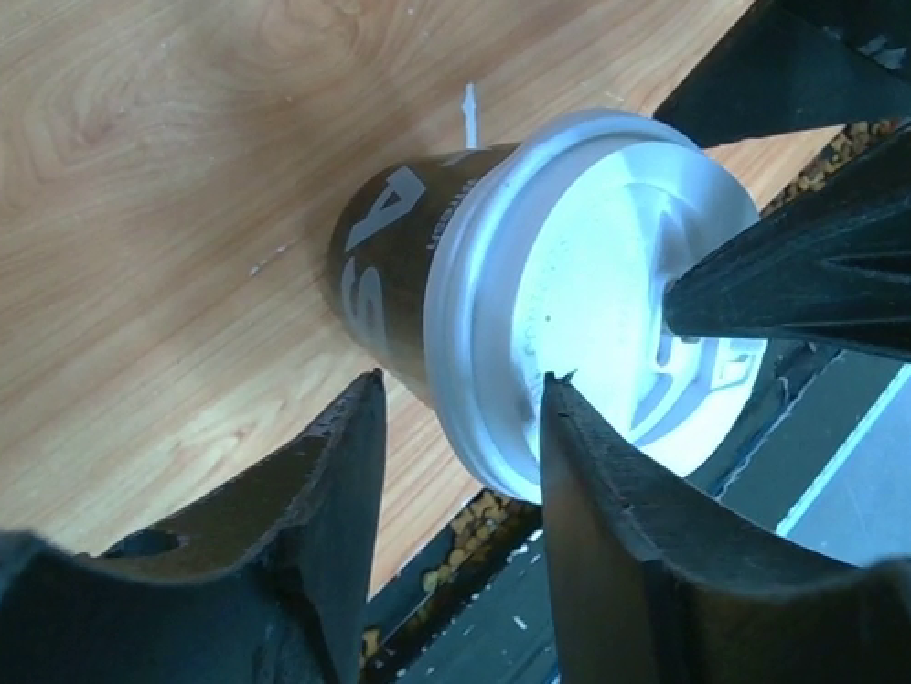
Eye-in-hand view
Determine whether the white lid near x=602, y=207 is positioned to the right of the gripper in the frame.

yes

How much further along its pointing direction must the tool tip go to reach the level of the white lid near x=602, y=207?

about 3.2 cm

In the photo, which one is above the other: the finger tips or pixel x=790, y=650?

the finger tips

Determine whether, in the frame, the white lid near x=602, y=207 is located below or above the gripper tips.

above

